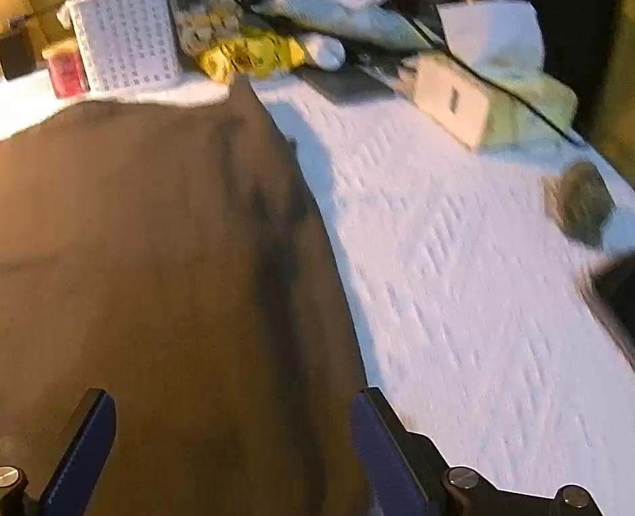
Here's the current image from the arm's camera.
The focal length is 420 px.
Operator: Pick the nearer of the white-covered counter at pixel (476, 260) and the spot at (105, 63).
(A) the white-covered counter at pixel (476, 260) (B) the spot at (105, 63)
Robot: (A) the white-covered counter at pixel (476, 260)
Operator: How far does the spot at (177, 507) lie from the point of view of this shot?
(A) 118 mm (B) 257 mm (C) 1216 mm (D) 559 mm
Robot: (A) 118 mm
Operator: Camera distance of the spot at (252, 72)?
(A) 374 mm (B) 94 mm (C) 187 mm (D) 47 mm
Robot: (A) 374 mm
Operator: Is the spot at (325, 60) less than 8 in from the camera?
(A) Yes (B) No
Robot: (B) No
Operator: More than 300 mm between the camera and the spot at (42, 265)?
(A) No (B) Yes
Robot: (A) No
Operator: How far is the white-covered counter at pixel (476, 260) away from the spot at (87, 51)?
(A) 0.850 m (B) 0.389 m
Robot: (B) 0.389 m
